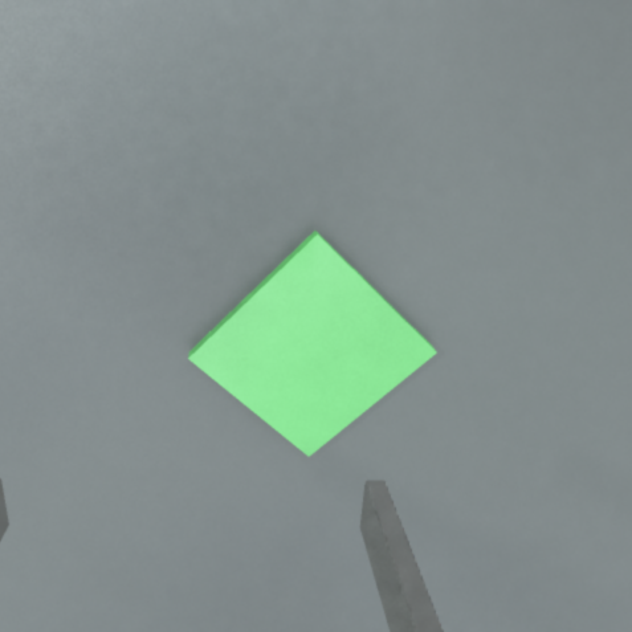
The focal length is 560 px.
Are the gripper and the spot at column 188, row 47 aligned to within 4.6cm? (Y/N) N
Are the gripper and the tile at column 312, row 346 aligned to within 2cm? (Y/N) N
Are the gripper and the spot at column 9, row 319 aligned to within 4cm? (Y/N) N
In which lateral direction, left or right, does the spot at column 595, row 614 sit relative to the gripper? Right
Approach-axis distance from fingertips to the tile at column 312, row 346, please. Approx. 3.2in
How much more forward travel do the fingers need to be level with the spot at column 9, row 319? Approx. 3.3in
